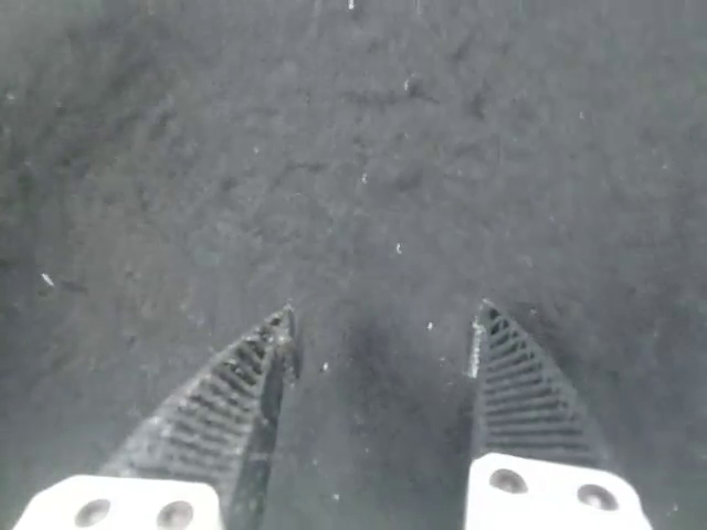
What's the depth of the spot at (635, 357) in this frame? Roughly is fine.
About 16 cm.
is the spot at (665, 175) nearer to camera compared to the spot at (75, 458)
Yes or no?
no
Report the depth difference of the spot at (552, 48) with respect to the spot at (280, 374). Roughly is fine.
5 cm.
